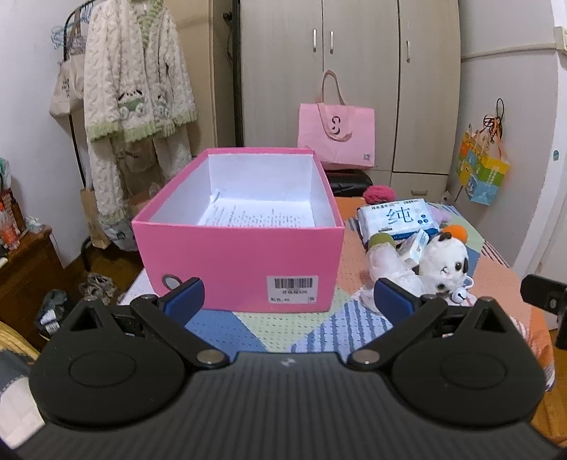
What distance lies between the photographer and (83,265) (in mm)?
1207

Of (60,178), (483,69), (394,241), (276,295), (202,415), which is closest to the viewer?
(202,415)

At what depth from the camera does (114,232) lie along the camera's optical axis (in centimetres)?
112.3

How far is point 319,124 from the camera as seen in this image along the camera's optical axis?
40.19 inches

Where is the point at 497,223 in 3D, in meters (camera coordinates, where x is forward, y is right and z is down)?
(0.794, 0.825, 0.023)

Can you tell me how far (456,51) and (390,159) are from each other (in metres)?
0.69

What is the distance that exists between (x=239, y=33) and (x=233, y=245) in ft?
3.64

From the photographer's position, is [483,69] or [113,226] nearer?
[483,69]

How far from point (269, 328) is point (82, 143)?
1.48 metres

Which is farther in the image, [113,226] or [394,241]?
[113,226]

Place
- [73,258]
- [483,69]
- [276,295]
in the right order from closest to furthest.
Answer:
[276,295], [483,69], [73,258]

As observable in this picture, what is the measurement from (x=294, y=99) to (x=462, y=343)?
1141 millimetres

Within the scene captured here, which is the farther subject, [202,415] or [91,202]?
[91,202]

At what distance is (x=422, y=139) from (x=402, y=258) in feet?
3.41

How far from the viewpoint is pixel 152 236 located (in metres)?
0.23

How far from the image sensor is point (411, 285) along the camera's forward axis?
0.863 ft

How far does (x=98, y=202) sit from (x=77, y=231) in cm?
61.2

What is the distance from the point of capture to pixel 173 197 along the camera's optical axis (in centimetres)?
32.7

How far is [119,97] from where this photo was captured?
0.73m

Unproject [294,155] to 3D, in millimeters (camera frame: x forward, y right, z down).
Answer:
(475, 14, -114)

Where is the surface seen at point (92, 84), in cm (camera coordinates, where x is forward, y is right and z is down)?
(62.0, -64.9, -44.8)

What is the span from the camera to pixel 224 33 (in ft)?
3.63

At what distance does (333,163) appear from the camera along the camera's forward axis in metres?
1.03
